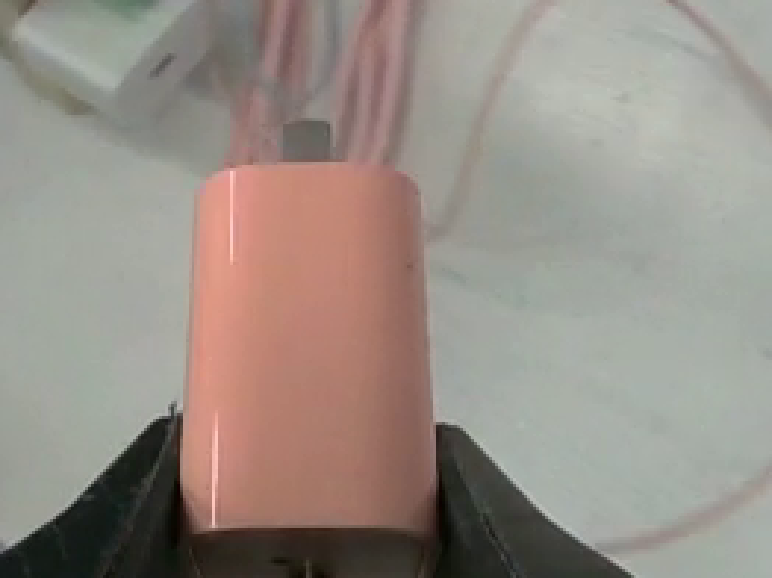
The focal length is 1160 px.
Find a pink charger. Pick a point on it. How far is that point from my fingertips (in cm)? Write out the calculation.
Where the fingertips would meet: at (313, 447), depth ≈ 14.9 cm
Pink charger: at (310, 467), depth ≈ 11.6 cm
Ahead = object depth − fingertip depth = 11.6 − 14.9 = -3.3 cm
Right of the fingertips ≈ 0.0 cm
Down from the fingertips ≈ -0.2 cm
Total distance = √(ahead² + right² + down²) = √((-3.3)² + 0.0² + (-0.2)²) = 3.3 cm
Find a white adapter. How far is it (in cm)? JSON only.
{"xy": [119, 60], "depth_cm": 45.5}
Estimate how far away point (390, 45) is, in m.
0.473
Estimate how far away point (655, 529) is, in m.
0.405
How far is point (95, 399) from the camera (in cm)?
55.0
